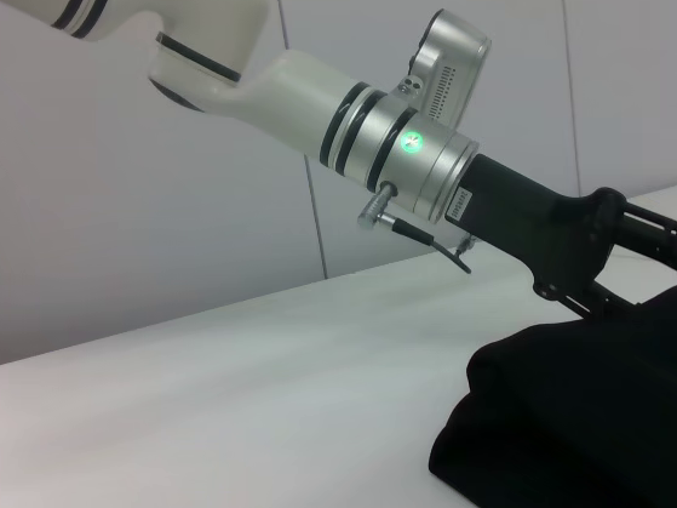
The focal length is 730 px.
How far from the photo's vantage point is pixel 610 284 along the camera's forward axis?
649 mm

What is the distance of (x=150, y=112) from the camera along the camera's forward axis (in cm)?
81.7

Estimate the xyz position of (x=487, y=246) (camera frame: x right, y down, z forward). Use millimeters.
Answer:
(182, -9, 890)

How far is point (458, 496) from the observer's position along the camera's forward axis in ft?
1.15

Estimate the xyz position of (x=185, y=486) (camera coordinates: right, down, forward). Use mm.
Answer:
(-83, 127, 407)

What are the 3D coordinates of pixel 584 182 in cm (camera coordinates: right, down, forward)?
(35.9, -10.4, 106.6)

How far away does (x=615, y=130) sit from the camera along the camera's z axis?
3.518 feet

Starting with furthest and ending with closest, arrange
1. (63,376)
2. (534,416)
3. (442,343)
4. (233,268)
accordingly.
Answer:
1. (233,268)
2. (63,376)
3. (442,343)
4. (534,416)

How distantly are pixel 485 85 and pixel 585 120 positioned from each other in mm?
178

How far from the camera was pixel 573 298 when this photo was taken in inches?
18.82

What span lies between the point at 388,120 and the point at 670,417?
0.820 feet

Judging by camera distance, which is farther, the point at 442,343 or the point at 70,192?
the point at 70,192

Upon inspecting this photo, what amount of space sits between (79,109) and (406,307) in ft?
1.33

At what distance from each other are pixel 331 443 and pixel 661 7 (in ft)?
3.04

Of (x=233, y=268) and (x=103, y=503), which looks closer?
(x=103, y=503)

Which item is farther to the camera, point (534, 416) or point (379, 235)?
point (379, 235)

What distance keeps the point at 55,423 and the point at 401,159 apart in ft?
1.02

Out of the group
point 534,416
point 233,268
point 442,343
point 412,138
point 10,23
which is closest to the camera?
point 534,416

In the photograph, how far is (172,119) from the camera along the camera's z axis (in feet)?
2.71

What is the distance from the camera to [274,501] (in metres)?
0.37

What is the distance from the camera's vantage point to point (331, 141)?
49.9cm

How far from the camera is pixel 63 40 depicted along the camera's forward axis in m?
0.77
